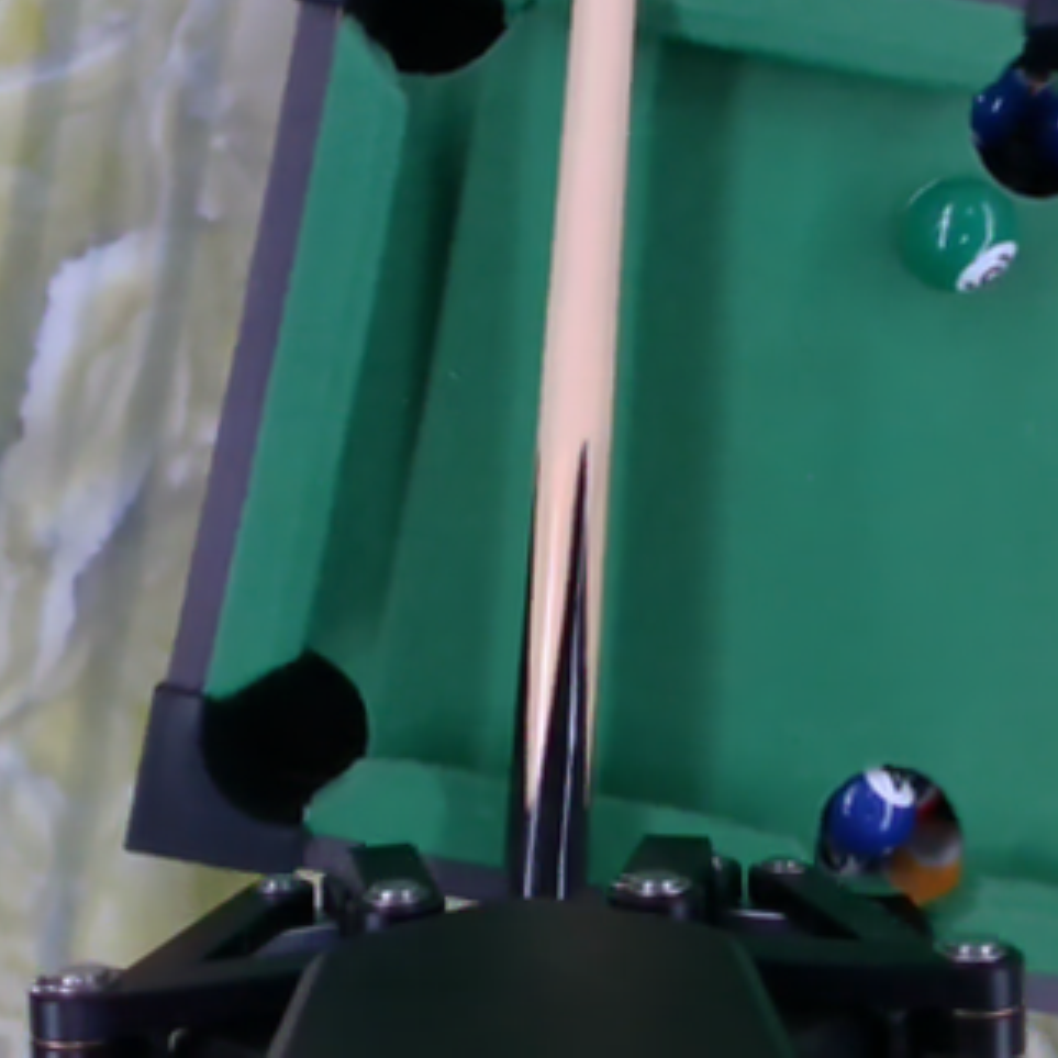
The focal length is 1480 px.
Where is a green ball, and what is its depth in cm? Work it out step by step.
Location: (960, 212)
Edge pixels: (959, 179), (959, 291)
Size in pixels = 291 − 179 = 112 px
Physical size ≈ 2.5 cm
Depth = focal length × physical size ÷ size in pixels = 1480 × 2.5 ÷ 112 = 33.0 cm
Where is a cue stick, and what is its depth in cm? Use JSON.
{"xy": [571, 482], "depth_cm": 32.4}
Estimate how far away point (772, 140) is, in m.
0.351
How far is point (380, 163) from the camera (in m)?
0.337
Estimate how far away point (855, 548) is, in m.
0.357
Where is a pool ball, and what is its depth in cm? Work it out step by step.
Location: (871, 809)
Edge pixels: (825, 817), (914, 817)
Size in pixels = 914 − 825 = 89 px
Physical size ≈ 2.1 cm
Depth = focal length × physical size ÷ size in pixels = 1480 × 2.1 ÷ 89 = 34.9 cm
